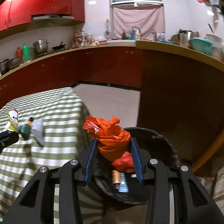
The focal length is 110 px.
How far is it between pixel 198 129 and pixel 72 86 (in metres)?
2.072

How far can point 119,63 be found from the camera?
1514 millimetres

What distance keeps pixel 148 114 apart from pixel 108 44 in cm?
136.3

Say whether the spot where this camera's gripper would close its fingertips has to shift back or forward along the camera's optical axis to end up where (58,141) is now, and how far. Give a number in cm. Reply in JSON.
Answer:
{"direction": "forward", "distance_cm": 6.9}

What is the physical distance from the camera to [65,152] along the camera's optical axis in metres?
0.177

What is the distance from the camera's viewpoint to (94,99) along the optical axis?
152.5 centimetres

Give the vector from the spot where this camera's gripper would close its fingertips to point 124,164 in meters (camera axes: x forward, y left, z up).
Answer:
(0.148, -0.033, -0.108)

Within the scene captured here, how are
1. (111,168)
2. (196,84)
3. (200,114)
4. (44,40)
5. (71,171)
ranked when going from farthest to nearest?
(44,40) > (200,114) > (196,84) > (111,168) > (71,171)

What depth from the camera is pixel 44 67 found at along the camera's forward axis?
1.208m

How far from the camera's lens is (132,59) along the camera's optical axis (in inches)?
54.99

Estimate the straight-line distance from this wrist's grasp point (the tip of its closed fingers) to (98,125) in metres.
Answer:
0.033

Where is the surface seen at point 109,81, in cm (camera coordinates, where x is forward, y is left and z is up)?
(178.6, 4.7, 52.5)

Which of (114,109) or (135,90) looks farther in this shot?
(135,90)

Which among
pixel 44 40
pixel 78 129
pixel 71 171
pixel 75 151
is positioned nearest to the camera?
pixel 71 171

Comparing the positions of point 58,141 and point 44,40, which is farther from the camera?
point 44,40

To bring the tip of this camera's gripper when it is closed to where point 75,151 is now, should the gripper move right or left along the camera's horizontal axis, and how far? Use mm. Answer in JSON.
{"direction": "left", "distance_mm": 73}

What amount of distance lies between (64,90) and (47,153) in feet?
1.205

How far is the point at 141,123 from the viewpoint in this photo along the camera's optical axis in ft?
2.006

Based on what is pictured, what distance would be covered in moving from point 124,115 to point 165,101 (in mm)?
757

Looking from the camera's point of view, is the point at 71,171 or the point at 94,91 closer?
the point at 71,171

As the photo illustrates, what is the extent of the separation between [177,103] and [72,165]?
0.509 metres

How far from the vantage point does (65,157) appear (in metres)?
0.168

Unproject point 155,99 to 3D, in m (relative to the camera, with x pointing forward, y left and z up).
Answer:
(0.483, -0.212, 0.063)

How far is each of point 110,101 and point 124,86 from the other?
20.04 inches

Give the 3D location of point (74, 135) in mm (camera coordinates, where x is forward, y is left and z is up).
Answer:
(210, 81, -50)

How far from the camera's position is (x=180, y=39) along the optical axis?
522mm

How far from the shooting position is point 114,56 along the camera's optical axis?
4.830ft
